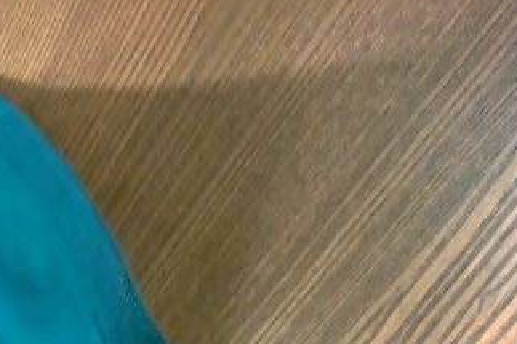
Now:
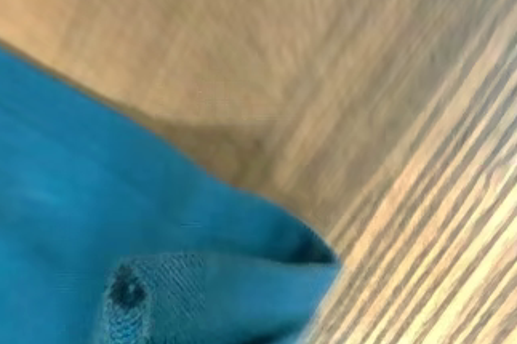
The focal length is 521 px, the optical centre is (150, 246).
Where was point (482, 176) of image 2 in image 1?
[477, 300]
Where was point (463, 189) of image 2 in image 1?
[460, 309]
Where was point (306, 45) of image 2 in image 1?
[337, 177]
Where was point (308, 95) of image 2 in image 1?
[336, 217]
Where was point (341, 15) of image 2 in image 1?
[368, 157]
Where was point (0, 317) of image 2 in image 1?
out of view
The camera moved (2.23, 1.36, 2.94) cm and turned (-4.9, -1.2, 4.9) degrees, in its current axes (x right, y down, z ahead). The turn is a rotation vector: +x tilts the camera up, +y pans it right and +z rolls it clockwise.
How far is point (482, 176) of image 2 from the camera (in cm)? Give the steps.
In image 1: (477, 300)
Lens distortion: small
Without the rotation = (477, 300) rotated by (4.9, 1.2, -4.9) degrees = (493, 227)
Shift in y = 227 - 176 = 51 px
Pixels from centre = 227 - 246 = -19 px
Depth = (focal length * move down - pixels from centre * move ahead) / shift = (521 * 1.36 - (-19) * 2.94) / 51 = (708.56 - (-55.86)) / 51 = 764.42 / 51 = 15.0 cm
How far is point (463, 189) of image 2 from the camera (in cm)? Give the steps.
In image 1: (460, 309)
Lens distortion: small
Without the rotation = (460, 309) rotated by (4.9, 1.2, -4.9) degrees = (476, 237)
Shift in y = 237 - 189 = 48 px
Pixels from centre = 237 - 246 = -9 px
Depth = (focal length * move down - pixels from centre * move ahead) / shift = (521 * 1.36 - (-9) * 2.94) / 48 = (708.56 - (-26.46)) / 48 = 735.02 / 48 = 15.3 cm
